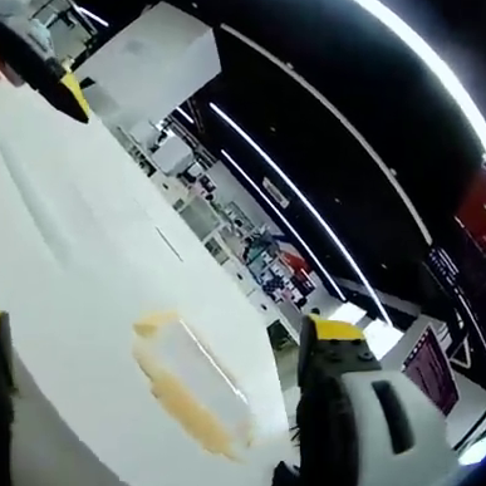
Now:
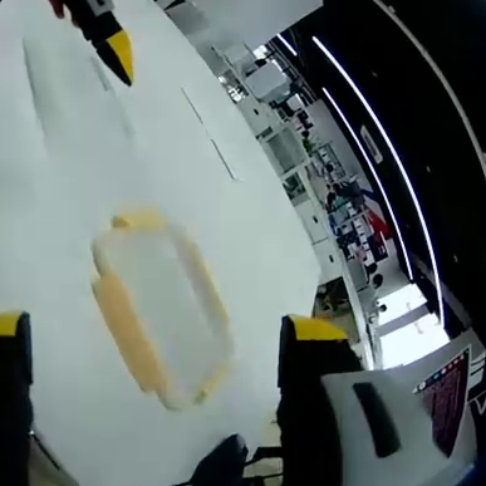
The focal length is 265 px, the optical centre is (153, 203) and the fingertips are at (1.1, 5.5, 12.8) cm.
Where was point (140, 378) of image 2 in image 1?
[206, 444]
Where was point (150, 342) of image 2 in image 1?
[207, 416]
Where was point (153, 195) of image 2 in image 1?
[148, 293]
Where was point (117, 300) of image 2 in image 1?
[175, 395]
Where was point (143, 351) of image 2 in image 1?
[205, 424]
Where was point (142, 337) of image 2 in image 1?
[202, 414]
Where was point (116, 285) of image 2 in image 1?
[170, 384]
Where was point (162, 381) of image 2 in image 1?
[223, 441]
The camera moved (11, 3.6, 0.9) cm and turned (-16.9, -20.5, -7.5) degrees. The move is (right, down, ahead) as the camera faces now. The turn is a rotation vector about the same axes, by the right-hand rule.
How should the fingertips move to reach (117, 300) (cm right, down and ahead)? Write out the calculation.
Same point in image 1: (175, 395)
Lens distortion: large, but it has little effect on this depth
Corrected for the turn = (175, 395) rotated by (16.9, 20.5, 7.5) degrees = (247, 310)
Shift in x = 247 - 117 = 130 px
Pixels from centre = 247 - 153 = 94 px
Depth = (focal length · move right - pixels from centre · move ahead) / shift = (265 · 11 - 94 · 0.9) / 130 = (2915 - 84.6) / 130 = 2830.4 / 130 = 21.8 cm
Right of the camera ≈ -3.1 cm
Down from the camera ≈ 8.4 cm
Offset = (right, down, depth) - fingertips = (-3.1, 8.4, 21.8) - (1.1, 5.5, 12.8) = (-4.2, 2.9, 9.0) cm
Would closing now pinch that exact spot? no
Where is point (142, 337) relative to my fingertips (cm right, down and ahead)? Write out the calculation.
Same point in image 1: (202, 414)
Lens distortion: large, but it has little effect on this depth
Corrected for the turn = (202, 414) rotated by (16.9, 20.5, 7.5) degrees = (270, 333)
Shift in x = 270 - 142 = 128 px
Pixels from centre = 270 - 153 = 117 px
Depth = (focal length · move right - pixels from centre · move ahead) / shift = (265 · 11 - 117 · 0.9) / 128 = (2915 - 105.3) / 128 = 2809.7 / 128 = 22.0 cm
Right of the camera ≈ -1.0 cm
Down from the camera ≈ 12.2 cm
Offset = (right, down, depth) - fingertips = (-1.0, 12.2, 22.0) - (1.1, 5.5, 12.8) = (-2.1, 6.7, 9.2) cm
Would closing now pinch that exact spot? no
